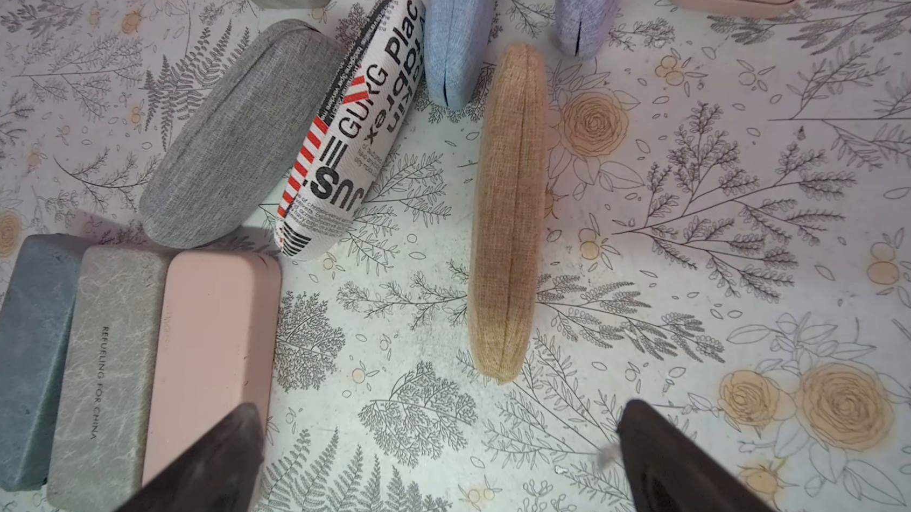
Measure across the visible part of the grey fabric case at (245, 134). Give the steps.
Physical size ≈ 15.7 cm
Endpoints: (161, 243), (323, 35)
Size in the image = √((323 - 161)² + (243 - 35)²) = 264 px
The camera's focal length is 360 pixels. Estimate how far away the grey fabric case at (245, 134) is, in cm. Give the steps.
Distance from the camera = focal length × physical size / size in the image = 360 × 15.7 / 264 = 21.4 cm
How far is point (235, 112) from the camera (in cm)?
21.3
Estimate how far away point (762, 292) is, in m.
0.208
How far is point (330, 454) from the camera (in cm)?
23.1
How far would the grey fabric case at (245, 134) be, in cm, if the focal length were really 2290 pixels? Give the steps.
Distance from the camera = focal length × physical size / size in the image = 2290 × 15.7 / 264 = 136.2 cm
